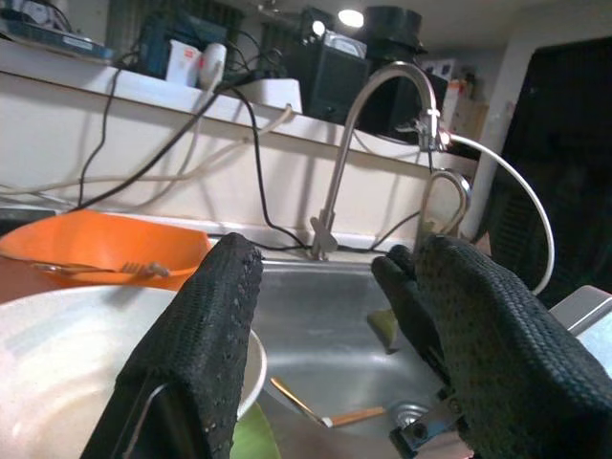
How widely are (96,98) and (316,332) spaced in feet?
1.627

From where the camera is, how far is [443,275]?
8.8cm

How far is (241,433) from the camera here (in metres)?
0.255

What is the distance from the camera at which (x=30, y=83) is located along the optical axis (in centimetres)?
49.0

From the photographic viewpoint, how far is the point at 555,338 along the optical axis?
61 millimetres

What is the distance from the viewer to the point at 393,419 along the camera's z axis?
618 millimetres

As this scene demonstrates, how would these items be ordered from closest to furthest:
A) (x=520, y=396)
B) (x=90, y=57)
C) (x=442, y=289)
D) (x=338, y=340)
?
(x=520, y=396)
(x=442, y=289)
(x=90, y=57)
(x=338, y=340)

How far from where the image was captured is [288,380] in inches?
24.60

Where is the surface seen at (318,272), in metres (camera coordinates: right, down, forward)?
(0.017, 0.066, 0.653)

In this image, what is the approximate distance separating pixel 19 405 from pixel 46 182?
398 mm

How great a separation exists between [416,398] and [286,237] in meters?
0.363

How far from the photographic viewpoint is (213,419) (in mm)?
62

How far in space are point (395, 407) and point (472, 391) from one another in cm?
63.7

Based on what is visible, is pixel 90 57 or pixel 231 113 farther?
pixel 231 113

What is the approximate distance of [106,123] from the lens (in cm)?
53.8

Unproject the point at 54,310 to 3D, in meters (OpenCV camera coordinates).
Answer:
(-0.169, 0.051, 0.254)

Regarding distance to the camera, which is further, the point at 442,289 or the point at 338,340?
the point at 338,340

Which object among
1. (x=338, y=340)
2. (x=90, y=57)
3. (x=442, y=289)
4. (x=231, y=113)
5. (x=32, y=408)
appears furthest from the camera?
(x=338, y=340)

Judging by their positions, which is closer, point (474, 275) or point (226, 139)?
point (474, 275)

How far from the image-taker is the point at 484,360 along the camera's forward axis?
69 mm

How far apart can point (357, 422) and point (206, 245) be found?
1.193 feet

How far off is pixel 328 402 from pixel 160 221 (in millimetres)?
390

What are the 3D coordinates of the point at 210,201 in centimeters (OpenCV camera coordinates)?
(-16.4, -5.3, 64.5)
